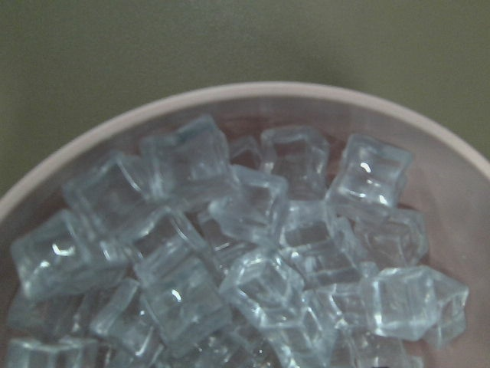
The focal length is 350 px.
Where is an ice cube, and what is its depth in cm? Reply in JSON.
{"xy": [399, 297], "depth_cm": 14.1}
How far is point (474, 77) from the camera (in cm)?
20.0
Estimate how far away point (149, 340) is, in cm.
14.3
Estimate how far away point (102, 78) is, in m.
0.18
